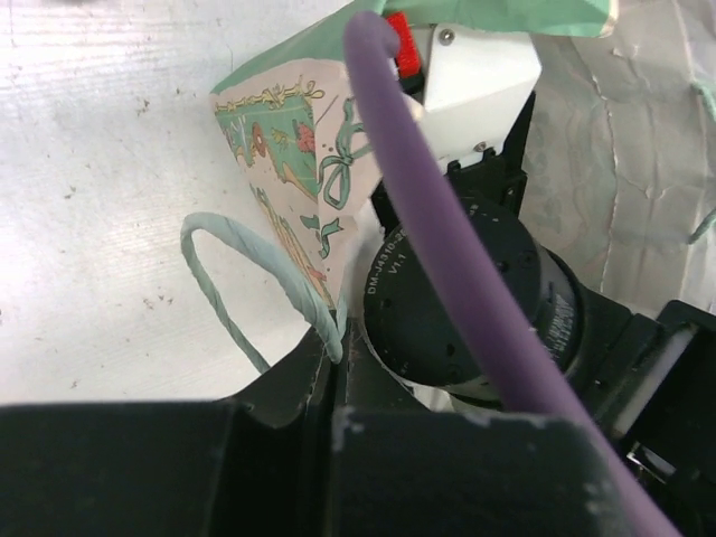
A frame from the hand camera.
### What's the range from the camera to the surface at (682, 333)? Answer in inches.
5.6

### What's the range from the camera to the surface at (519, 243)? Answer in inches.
4.8

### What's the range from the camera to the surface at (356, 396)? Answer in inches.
3.1

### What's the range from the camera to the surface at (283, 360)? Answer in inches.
3.9

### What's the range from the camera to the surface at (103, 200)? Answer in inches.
12.4

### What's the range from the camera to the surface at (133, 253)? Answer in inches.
13.3

